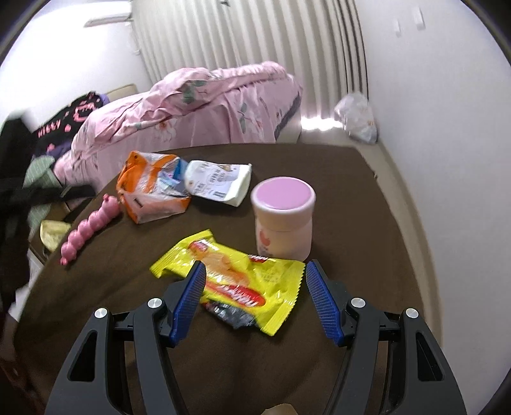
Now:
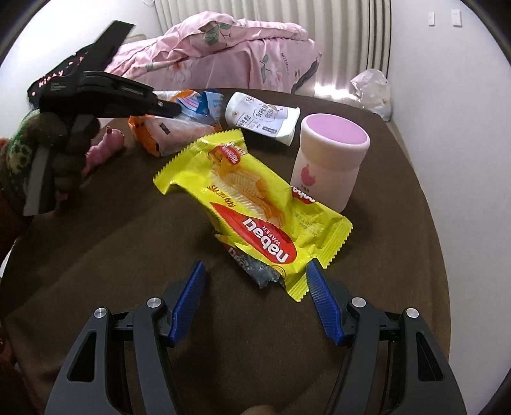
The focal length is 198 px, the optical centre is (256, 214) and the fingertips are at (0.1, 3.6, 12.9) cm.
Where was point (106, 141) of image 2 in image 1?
[105, 208]
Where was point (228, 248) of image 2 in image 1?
[205, 305]
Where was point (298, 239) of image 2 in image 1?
[265, 291]
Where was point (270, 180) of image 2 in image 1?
[231, 254]
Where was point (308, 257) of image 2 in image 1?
[277, 302]
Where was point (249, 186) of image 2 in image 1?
[217, 263]
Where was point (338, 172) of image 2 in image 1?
[289, 231]
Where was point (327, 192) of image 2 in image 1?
[284, 248]
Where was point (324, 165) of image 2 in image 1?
[274, 230]
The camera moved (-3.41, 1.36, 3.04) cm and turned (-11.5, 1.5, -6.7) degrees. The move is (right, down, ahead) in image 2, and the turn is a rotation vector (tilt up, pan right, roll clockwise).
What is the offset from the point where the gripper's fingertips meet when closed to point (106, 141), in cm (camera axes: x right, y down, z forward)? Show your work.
In image 1: (105, 208)
Lens distortion: too large to triangulate
Depth ≈ 19.5 cm
Right of the camera ≈ -20.0 cm
Down from the camera ≈ -9.7 cm
Offset = (right, down, depth) - fingertips = (-20.0, -9.7, 19.5) - (0.1, 3.6, 12.9) = (-20.1, -13.3, 6.6) cm
Between the fingers? no
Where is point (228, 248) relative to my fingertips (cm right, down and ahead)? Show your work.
In image 1: (205, 305)
Lens distortion: too large to triangulate
Depth ≈ 12.2 cm
Right of the camera = (x - centre x) × depth / focal length = (228 - 256) × 12.2 / 198 = -1.7 cm
Down from the camera = (y - centre y) × depth / focal length = (248 - 214) × 12.2 / 198 = 2.1 cm
Offset = (right, down, depth) - fingertips = (-1.7, 2.1, 12.2) - (0.1, 3.6, 12.9) = (-1.8, -1.5, -0.7) cm
Between the fingers? maybe
